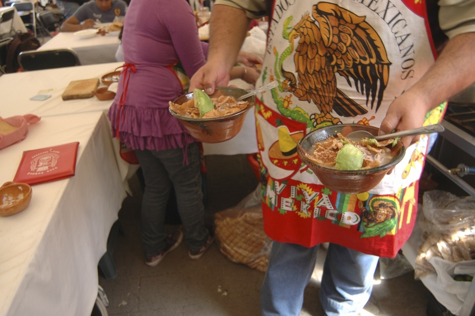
- the sneaker @ x=167, y=249 distance from viewpoint: 1.85m.
- more distant: the metal spoon @ x=398, y=134 or the red leather folder: The red leather folder.
- distance from the terracotta clay bowl @ x=345, y=176 to the sneaker @ x=167, y=249: 1.16m.
